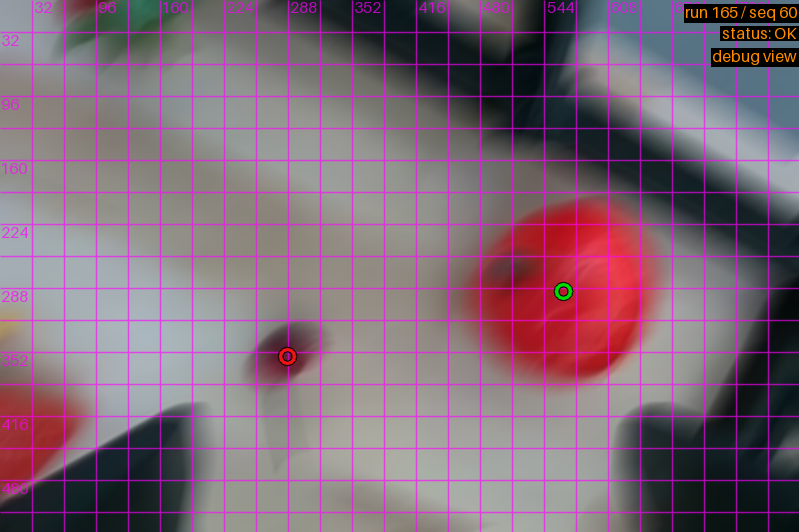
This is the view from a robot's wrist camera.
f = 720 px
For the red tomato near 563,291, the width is 2.2 inches.
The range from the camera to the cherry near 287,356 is 9.4 inches.
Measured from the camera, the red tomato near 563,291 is 8.6 inches away.
